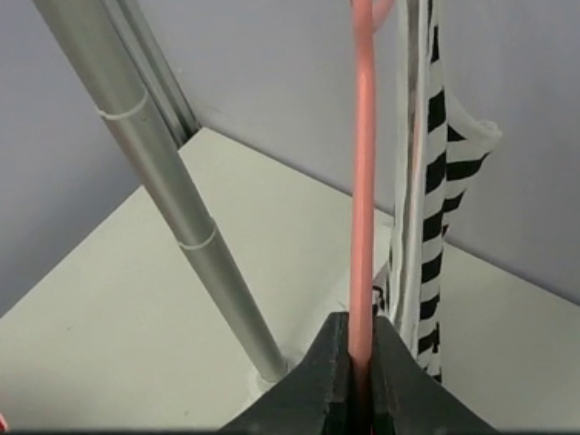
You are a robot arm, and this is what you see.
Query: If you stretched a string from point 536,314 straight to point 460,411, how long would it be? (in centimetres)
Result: 49.1 cm.
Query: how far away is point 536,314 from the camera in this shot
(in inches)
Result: 20.8 in.
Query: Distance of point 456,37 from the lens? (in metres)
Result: 0.394 m.
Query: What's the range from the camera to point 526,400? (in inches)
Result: 19.0 in.
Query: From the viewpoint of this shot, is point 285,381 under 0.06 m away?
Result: No.
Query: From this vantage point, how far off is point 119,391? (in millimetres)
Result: 580 mm.
